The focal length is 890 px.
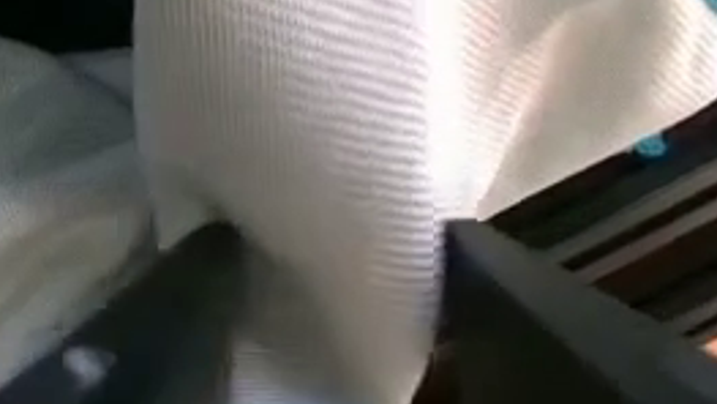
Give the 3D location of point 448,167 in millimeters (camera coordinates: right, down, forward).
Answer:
(11, -4, 111)

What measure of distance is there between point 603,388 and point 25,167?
0.260 feet

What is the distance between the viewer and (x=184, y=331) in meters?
0.07

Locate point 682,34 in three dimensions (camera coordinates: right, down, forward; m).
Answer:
(0.045, -0.024, 0.127)

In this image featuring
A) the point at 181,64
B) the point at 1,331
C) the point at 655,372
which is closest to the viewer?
the point at 655,372

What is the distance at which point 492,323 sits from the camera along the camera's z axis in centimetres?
9.2

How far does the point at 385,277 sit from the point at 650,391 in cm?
4.2

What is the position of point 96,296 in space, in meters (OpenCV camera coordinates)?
(-0.036, 0.013, 0.119)

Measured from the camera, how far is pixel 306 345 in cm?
11.5

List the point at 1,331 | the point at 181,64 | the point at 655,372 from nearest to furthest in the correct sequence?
the point at 655,372 < the point at 181,64 < the point at 1,331

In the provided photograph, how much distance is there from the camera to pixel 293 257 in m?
0.11

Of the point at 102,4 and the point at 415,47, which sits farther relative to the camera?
the point at 102,4

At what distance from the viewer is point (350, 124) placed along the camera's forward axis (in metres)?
0.10

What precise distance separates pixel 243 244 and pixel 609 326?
43 millimetres

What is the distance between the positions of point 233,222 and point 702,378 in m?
0.05

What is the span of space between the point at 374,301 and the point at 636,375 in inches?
1.64

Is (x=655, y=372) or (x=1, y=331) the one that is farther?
(x=1, y=331)

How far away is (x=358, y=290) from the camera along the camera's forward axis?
10.8 cm

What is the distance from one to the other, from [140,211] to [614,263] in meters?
0.12

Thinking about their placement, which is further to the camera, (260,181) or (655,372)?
(260,181)

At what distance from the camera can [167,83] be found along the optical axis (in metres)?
0.10

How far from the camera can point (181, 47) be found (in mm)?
93

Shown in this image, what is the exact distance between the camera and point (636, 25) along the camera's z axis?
0.13 metres
